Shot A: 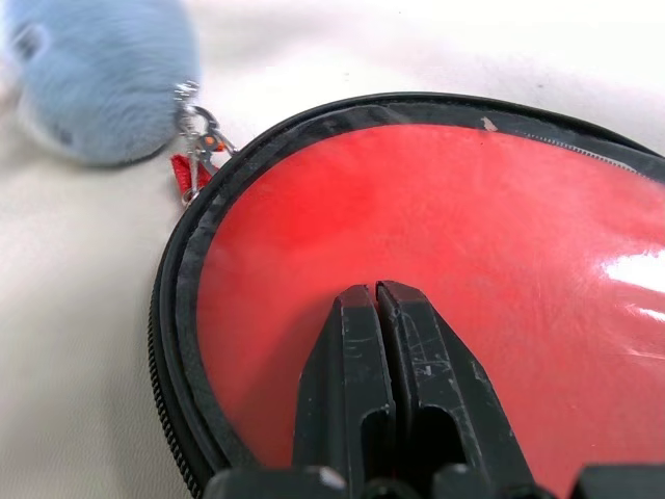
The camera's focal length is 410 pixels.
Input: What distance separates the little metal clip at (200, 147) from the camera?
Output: about 156 mm
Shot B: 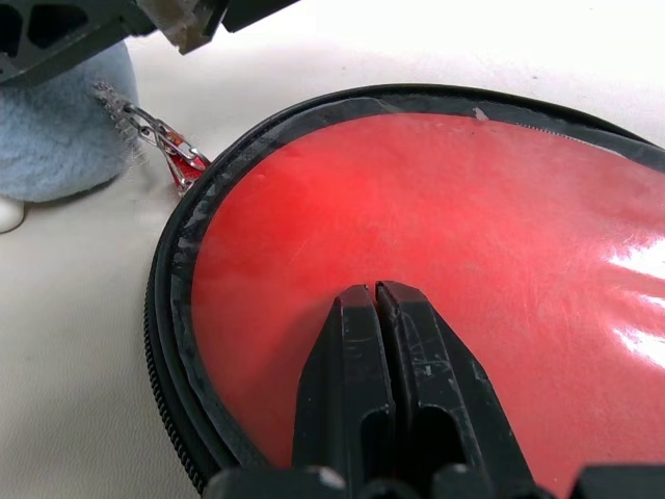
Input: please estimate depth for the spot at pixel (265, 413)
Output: about 90 mm
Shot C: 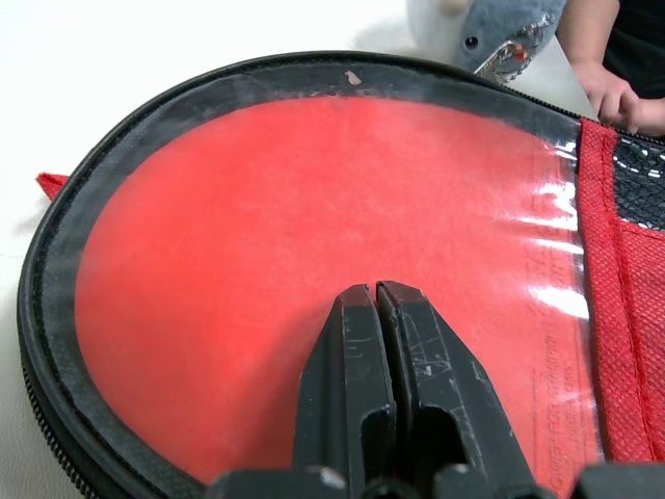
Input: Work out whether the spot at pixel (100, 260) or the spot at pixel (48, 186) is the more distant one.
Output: the spot at pixel (48, 186)
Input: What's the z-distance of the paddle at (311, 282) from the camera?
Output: about 111 mm
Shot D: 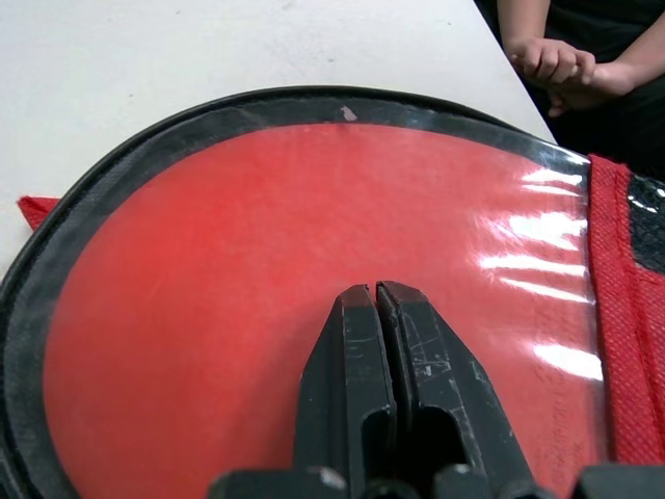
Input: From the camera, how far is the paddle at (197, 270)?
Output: about 112 mm
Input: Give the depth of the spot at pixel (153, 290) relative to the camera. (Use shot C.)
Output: about 105 mm
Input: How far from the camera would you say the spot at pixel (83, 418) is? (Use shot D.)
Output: about 89 mm
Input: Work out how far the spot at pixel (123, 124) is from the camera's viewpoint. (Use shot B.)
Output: about 143 mm
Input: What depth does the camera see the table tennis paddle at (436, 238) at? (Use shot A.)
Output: about 126 mm
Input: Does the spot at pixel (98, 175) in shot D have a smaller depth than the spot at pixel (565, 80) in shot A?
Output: yes
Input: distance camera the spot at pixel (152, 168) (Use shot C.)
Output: about 129 mm
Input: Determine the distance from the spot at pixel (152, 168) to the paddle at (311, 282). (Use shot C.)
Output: about 65 mm
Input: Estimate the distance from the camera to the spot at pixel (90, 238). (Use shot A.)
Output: about 141 mm
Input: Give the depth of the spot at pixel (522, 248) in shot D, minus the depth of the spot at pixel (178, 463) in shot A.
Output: 44 mm
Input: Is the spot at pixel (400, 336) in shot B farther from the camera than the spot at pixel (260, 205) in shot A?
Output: no
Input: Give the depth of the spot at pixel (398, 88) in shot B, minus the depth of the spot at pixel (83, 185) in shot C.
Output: 51 mm
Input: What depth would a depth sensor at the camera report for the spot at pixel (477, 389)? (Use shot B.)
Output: about 63 mm
